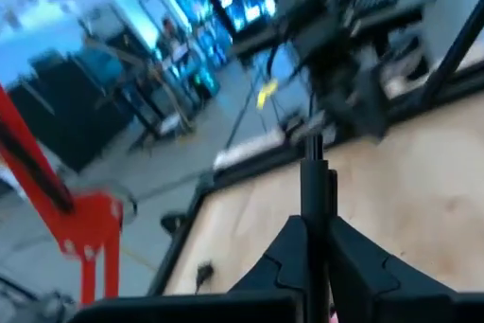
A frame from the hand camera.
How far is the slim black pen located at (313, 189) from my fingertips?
1.6 cm
